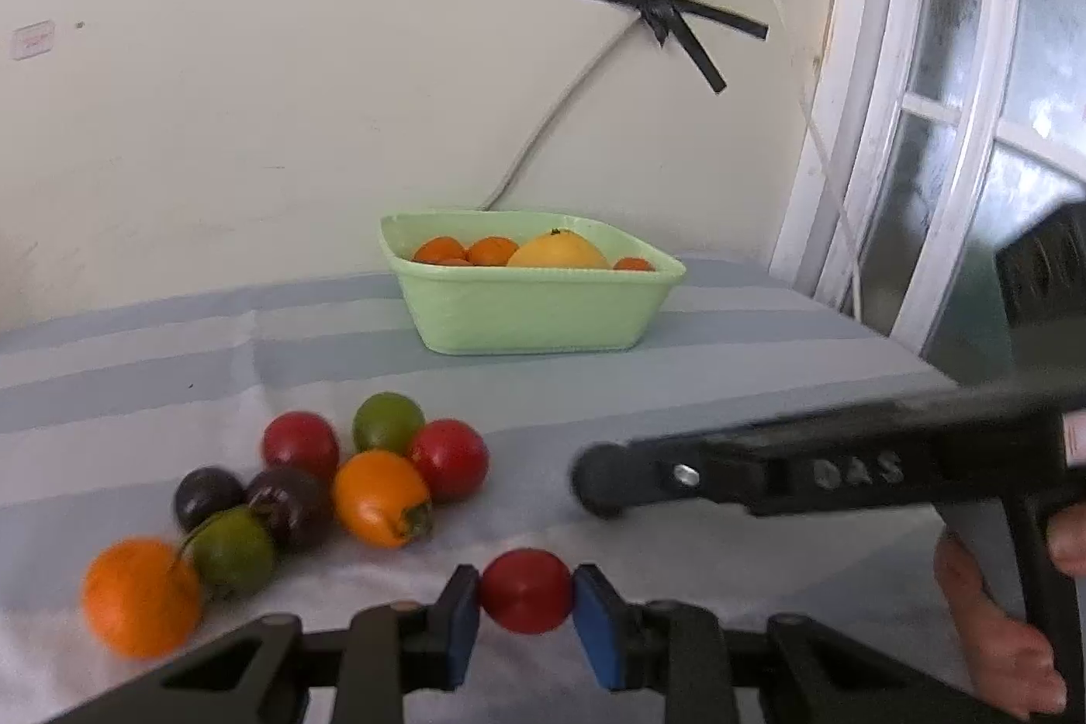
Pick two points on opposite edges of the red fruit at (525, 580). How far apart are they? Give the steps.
Real span ~ 2.2 cm
Opposite edges: (525, 548), (525, 634)
Apparent span = 634 - 548 = 86 px
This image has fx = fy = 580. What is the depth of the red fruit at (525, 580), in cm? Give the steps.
Depth = focal length * real span / apparent span = 580 * 2.2 / 86 = 14.8 cm
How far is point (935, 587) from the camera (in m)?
0.206
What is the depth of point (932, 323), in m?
0.479
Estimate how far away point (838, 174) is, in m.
0.546
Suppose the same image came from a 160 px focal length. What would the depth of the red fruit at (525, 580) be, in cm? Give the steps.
Depth = focal length * real span / apparent span = 160 * 2.2 / 86 = 4.1 cm
